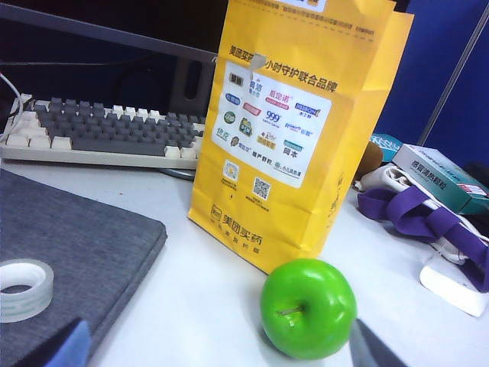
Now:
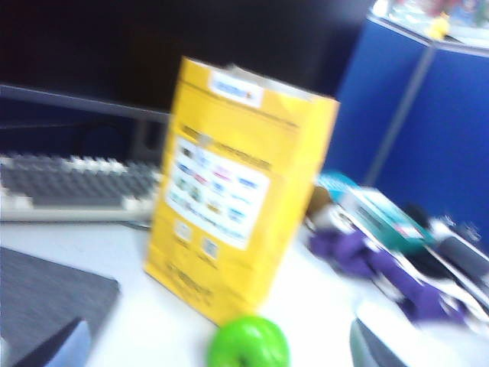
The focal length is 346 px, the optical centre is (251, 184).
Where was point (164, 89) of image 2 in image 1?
[207, 23]
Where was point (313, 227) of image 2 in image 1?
[362, 188]
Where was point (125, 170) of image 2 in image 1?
[164, 118]
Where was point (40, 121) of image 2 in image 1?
[78, 64]
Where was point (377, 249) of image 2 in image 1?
[437, 207]
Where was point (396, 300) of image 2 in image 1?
[457, 262]
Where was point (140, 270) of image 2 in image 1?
[184, 217]
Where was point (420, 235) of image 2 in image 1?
[485, 194]
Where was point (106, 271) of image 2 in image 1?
[148, 215]
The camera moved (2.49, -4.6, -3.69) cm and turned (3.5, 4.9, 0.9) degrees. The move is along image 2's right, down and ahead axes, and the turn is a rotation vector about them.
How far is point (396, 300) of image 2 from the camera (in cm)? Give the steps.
Match in image 1: (457, 262)
Lens distortion: small
Corrected for the turn = (457, 262) rotated by (-3.5, -4.9, -0.9) degrees = (423, 277)
Disparity in x = 423 − 396 = 27 px
Pixels from centre = 423 − 251 = 172 px
Depth = (focal length × move right − pixels from centre × move ahead) / disparity = (346 × 2.49 − 172 × (-3.69)) / 27 = (861.54 − (-634.68)) / 27 = 1496.22 / 27 = 55.4 cm
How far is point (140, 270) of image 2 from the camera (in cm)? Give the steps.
Match in image 1: (184, 217)
Lens distortion: small
Corrected for the turn = (184, 217) rotated by (-3.5, -4.9, -0.9) degrees = (153, 241)
Disparity in y = 241 − 270 = -29 px
Pixels from centre = 241 − 184 = 57 px
Depth = (focal length × move down − pixels from centre × move ahead) / disparity = (346 × (-4.6) − 57 × (-3.69)) / (-29) = (-1591.6 − (-210.33)) / (-29) = -1381.27 / (-29) = 47.6 cm
